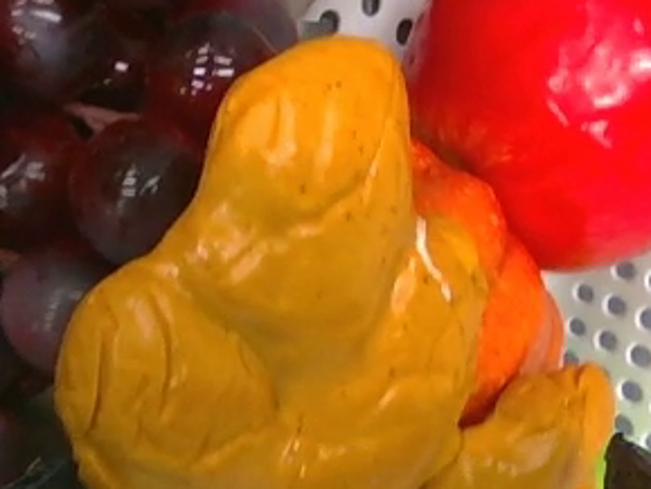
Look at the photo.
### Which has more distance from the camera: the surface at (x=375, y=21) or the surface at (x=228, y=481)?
the surface at (x=375, y=21)

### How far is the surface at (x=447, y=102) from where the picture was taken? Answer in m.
0.184 m

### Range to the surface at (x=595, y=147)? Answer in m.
0.173 m

